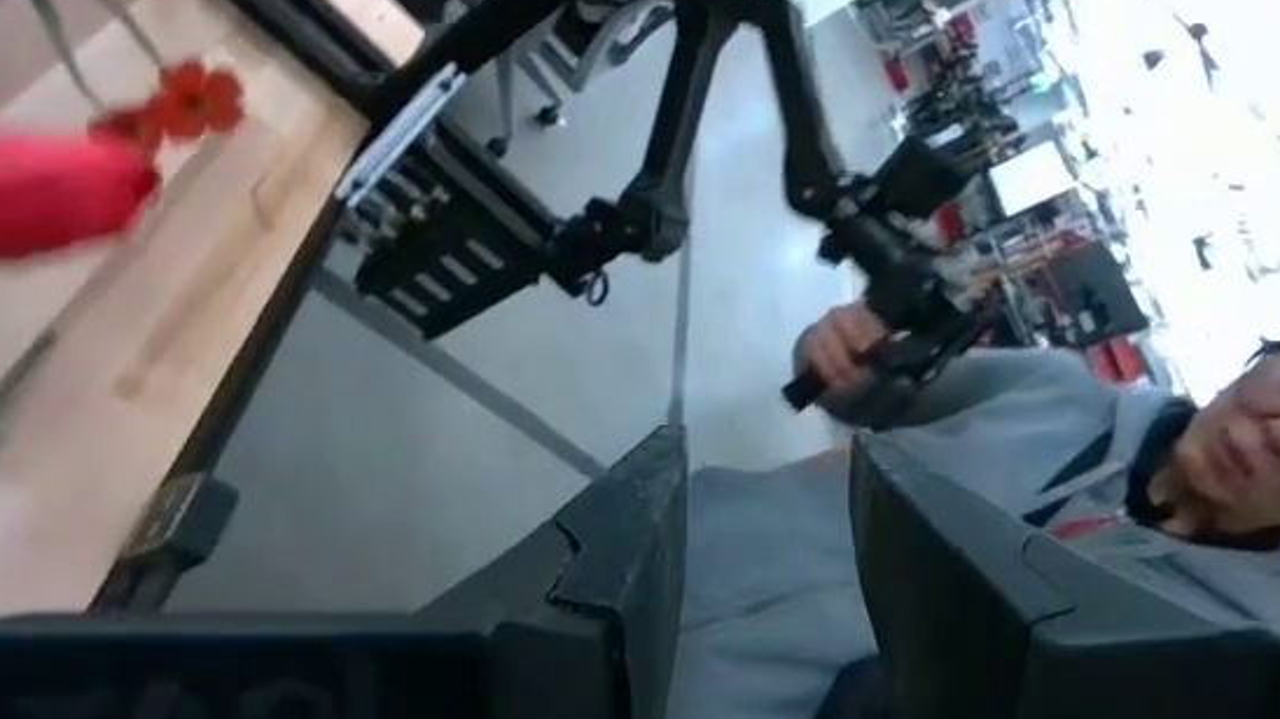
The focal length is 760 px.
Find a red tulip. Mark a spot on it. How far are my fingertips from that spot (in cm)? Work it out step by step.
Where the fingertips would meet: pixel (780, 469), depth ≈ 11.0 cm
Red tulip: pixel (54, 190), depth ≈ 17.8 cm
Ahead = object depth - fingertip depth = 17.8 - 11.0 = 6.8 cm
Right of the fingertips ≈ -16.6 cm
Down from the fingertips ≈ -5.4 cm
Total distance = sqrt(ahead^2 + right^2 + down^2) = sqrt(6.8^2 + (-16.6)^2 + (-5.4)^2) = 18.7 cm
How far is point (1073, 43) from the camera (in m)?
4.758
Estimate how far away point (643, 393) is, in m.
2.482
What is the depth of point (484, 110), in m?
2.307
